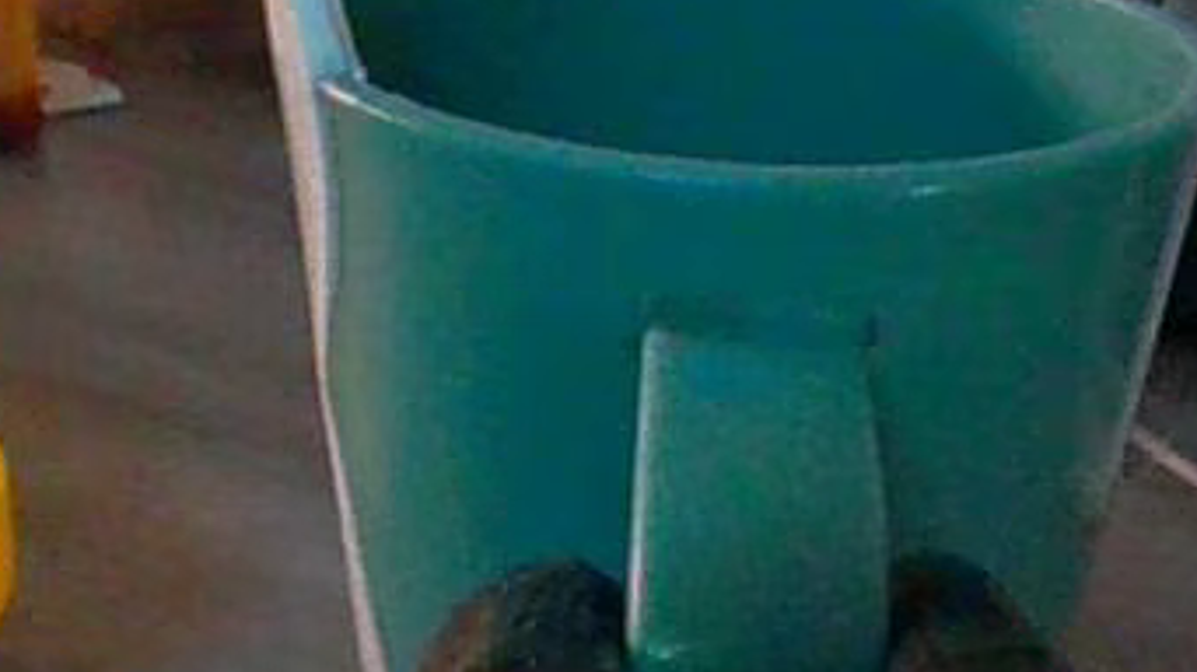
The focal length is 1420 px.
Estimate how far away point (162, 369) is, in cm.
33.3
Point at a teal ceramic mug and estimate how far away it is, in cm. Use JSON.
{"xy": [740, 253], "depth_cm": 9.3}
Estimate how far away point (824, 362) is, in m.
0.09
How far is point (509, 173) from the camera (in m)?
0.10
